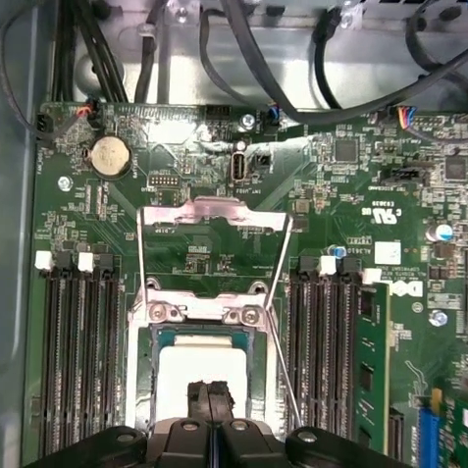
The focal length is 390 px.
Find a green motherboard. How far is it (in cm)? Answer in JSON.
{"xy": [369, 293], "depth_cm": 18.2}
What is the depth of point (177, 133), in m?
0.204
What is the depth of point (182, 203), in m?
0.202
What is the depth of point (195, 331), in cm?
19.4
